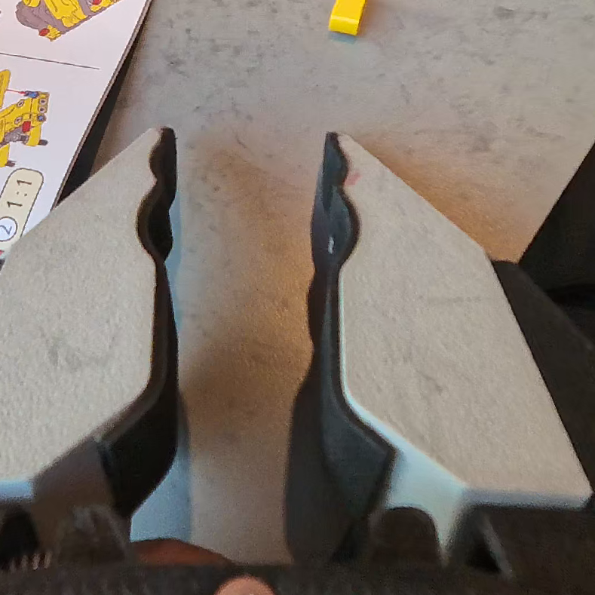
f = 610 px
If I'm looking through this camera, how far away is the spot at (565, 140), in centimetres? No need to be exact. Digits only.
16
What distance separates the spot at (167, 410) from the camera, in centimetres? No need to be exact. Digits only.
8
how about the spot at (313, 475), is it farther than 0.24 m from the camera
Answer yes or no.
No.
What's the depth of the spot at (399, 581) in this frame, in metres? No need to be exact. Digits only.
0.06
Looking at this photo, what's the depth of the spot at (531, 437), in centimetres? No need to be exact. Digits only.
7
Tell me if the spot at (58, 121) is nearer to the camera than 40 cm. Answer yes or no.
Yes.
